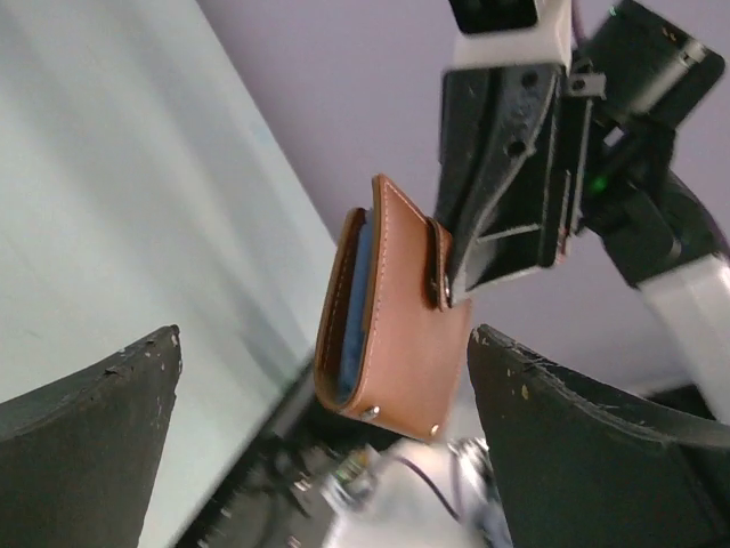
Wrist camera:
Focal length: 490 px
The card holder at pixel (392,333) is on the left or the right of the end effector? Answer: right
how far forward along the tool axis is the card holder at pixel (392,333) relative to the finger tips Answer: around 13 mm
